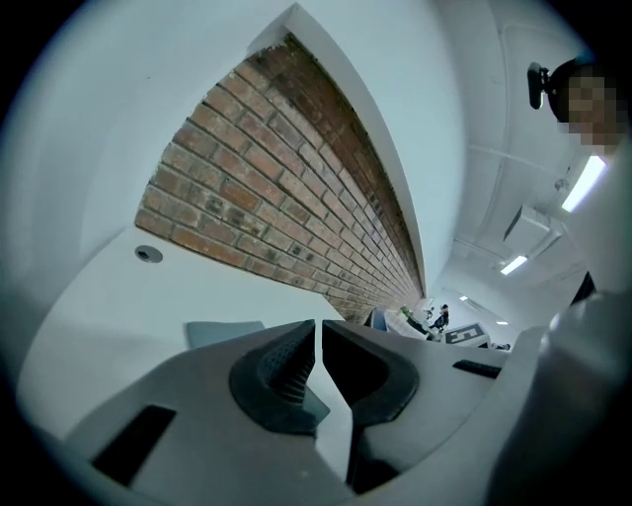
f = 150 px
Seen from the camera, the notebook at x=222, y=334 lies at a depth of 21.7 centimetres.
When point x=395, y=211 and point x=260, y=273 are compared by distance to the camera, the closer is point x=260, y=273.
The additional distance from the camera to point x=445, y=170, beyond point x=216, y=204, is 44.9 centimetres.
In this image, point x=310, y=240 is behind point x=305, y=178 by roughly 12.7 centimetres.
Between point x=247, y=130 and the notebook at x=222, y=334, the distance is 47.9 centimetres.
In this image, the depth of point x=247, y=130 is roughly 31.6 centimetres.
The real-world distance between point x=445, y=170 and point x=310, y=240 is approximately 113.0 centimetres.
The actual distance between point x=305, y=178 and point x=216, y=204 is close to 28.9 centimetres.
